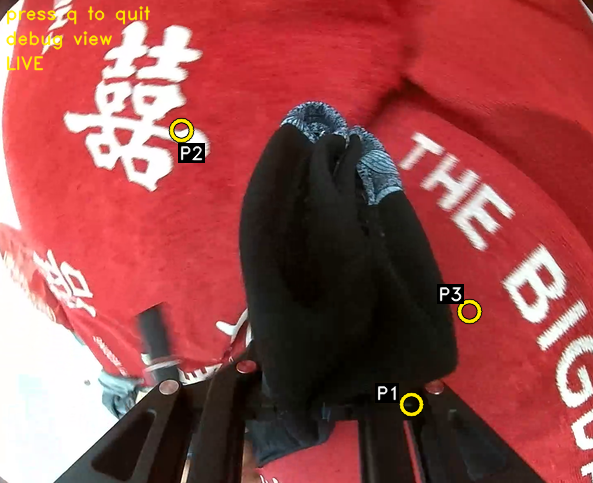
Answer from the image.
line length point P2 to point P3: 276 mm.
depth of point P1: 63 mm.
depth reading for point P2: 212 mm.
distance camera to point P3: 120 mm.
